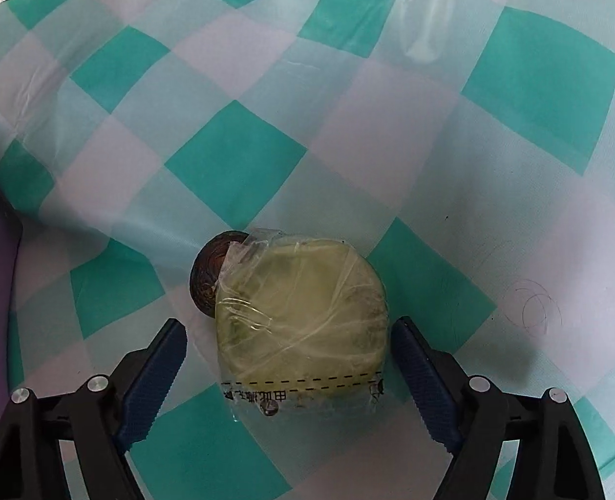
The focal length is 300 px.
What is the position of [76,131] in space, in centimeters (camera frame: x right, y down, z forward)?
(-14.2, -7.3, 13.6)

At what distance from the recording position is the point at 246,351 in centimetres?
9.4

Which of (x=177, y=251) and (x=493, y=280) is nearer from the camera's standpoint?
(x=493, y=280)

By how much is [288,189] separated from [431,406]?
115 mm

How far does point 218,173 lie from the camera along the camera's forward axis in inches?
5.83

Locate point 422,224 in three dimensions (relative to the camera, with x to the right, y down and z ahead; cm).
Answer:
(4.5, -1.0, 11.3)

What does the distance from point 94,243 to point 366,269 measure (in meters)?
0.163

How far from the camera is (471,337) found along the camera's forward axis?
101 mm

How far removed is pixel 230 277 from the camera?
105 mm

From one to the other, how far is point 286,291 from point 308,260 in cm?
1.2

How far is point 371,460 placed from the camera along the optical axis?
99 mm

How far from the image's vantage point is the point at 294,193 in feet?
0.479

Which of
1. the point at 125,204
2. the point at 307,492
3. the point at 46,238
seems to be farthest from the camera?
the point at 46,238

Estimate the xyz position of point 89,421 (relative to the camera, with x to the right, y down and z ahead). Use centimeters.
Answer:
(-5.3, 4.3, 5.1)

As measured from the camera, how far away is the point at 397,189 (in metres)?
0.118

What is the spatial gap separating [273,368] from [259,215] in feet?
0.267

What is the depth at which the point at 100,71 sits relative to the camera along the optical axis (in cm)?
13.6

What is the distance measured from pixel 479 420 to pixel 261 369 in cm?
6.9

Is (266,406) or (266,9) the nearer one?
(266,406)

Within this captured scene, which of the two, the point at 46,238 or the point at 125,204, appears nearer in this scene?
the point at 125,204

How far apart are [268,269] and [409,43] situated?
115mm

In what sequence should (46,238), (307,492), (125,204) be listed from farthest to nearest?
(46,238), (125,204), (307,492)

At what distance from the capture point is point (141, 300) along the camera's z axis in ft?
0.469
